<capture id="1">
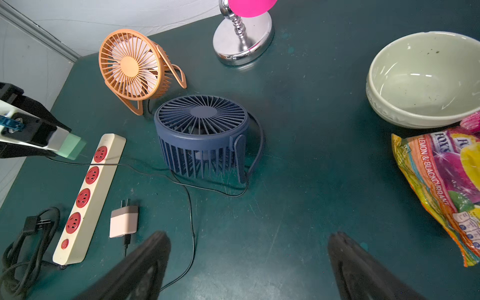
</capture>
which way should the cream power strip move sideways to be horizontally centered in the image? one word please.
right
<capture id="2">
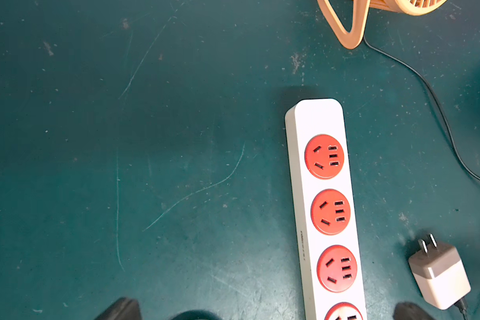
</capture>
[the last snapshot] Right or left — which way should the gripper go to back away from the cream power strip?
left
